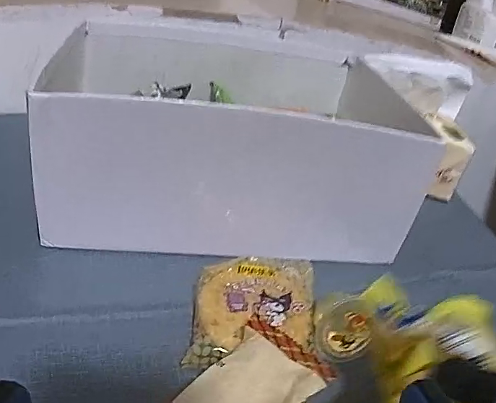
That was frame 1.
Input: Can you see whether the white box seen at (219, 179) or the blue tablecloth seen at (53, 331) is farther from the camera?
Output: Measured from the camera, the farther of the white box seen at (219, 179) and the blue tablecloth seen at (53, 331) is the white box.
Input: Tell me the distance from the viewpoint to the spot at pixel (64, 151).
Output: The z-distance from the camera to the spot at pixel (64, 151) is 10.1 inches.
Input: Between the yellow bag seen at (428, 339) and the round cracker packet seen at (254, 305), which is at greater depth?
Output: In this photo, of the yellow bag seen at (428, 339) and the round cracker packet seen at (254, 305), the more distant one is the round cracker packet.
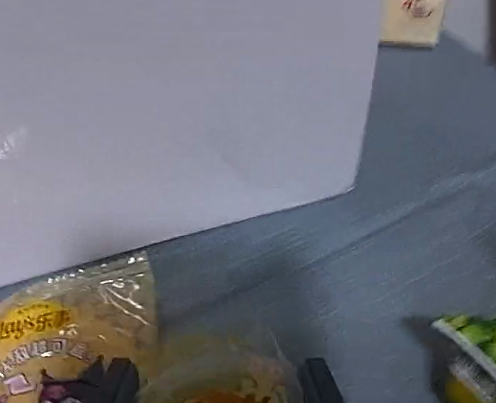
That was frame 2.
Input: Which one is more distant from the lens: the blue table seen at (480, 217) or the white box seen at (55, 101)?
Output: When the blue table seen at (480, 217) and the white box seen at (55, 101) are compared by camera distance, the farther is the blue table.
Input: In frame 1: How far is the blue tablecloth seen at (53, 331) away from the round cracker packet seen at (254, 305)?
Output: The distance from the blue tablecloth seen at (53, 331) to the round cracker packet seen at (254, 305) is 4.9 inches.
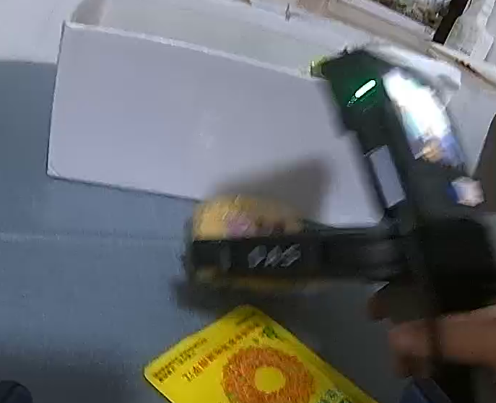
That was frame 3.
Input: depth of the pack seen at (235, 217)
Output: The camera sees the pack seen at (235, 217) at a depth of 11.8 inches.
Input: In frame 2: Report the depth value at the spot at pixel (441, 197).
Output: The spot at pixel (441, 197) sits 7.6 inches from the camera.
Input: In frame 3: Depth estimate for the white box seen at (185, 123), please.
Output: The camera sees the white box seen at (185, 123) at a depth of 11.9 inches.
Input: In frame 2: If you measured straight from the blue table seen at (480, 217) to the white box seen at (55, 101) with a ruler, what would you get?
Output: In the real scene, the blue table seen at (480, 217) and the white box seen at (55, 101) are separated by 7.0 inches, point to point.
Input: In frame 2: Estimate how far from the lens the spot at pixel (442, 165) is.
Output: Judging by eye, the spot at pixel (442, 165) is 8.1 inches from the camera.
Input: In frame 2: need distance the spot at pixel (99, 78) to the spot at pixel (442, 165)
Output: The distance from the spot at pixel (99, 78) to the spot at pixel (442, 165) is 6.5 inches.
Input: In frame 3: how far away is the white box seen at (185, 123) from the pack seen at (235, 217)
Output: The estimated distance from the white box seen at (185, 123) to the pack seen at (235, 217) is 2.9 inches.
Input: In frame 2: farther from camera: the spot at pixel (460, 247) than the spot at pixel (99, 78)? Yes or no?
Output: Yes.
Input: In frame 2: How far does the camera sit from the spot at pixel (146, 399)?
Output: The distance between the lens and the spot at pixel (146, 399) is 4.3 inches.
